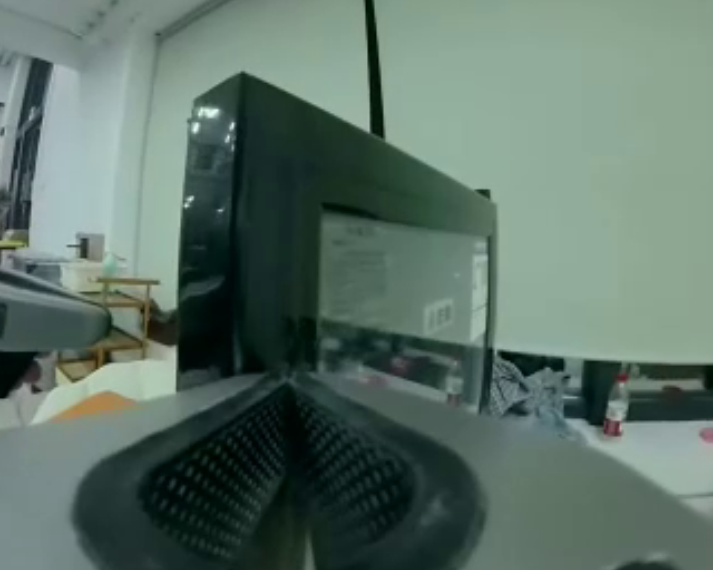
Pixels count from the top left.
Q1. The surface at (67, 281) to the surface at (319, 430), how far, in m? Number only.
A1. 2.04

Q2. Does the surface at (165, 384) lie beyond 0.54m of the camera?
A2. Yes

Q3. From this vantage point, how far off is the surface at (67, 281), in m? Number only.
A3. 1.45

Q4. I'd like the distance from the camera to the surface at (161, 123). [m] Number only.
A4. 1.78

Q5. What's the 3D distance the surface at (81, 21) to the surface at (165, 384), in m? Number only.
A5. 2.96

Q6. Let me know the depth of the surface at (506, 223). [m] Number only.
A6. 1.11

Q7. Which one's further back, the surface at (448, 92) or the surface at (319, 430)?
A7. surface at (448, 92)

